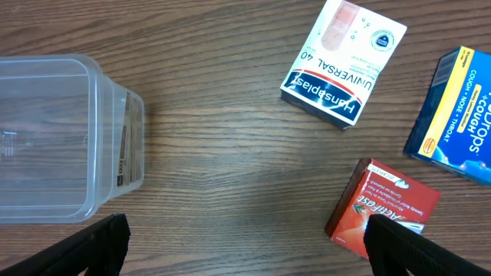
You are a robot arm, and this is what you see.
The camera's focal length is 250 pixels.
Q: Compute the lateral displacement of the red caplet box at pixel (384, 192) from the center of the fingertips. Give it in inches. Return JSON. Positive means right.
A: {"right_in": 5.2}
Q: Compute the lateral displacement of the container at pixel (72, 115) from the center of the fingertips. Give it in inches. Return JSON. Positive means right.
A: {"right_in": -8.2}
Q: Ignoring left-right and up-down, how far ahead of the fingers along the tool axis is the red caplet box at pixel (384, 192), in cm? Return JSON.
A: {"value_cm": 11.7}
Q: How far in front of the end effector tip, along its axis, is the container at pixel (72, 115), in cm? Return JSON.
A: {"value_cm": 21.1}
